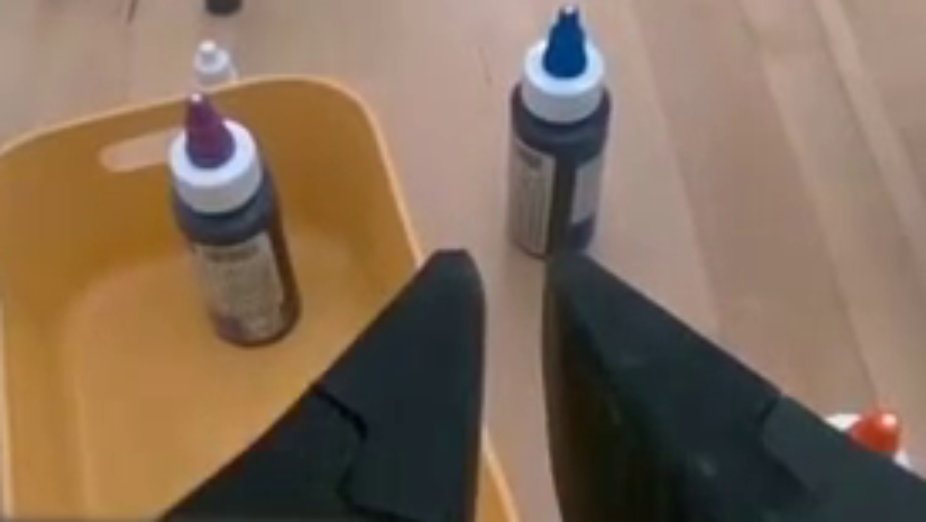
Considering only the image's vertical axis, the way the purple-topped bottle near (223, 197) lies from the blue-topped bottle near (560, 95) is down.
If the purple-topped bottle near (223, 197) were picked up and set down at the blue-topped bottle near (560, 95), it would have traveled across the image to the right.
